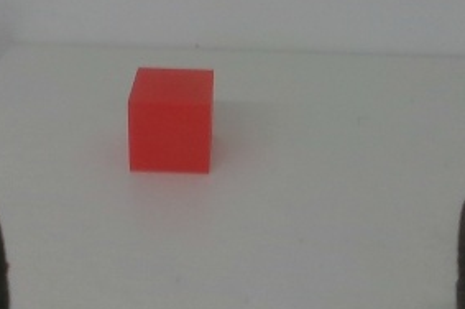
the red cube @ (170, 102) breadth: 0.050 metres
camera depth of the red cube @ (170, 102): 0.441 metres
